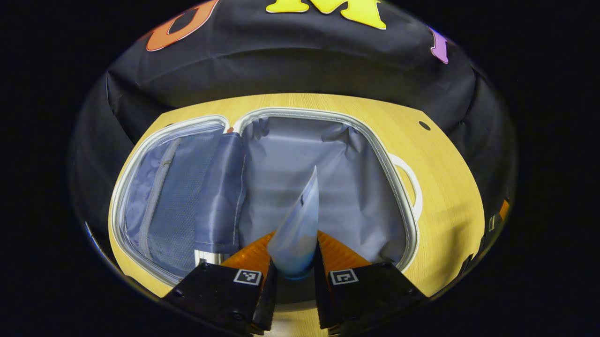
**For this image, is the surface at (281, 122) less than 50 centimeters away from the camera? Answer yes or no.**
yes

**Find the depth of the loose fabric divider at (221, 196).**
roughly 13.5 centimeters

**From where the camera is, is the open suitcase at (328, 178) the more distant one compared to the surface at (343, 223)? Answer yes or no.**
yes

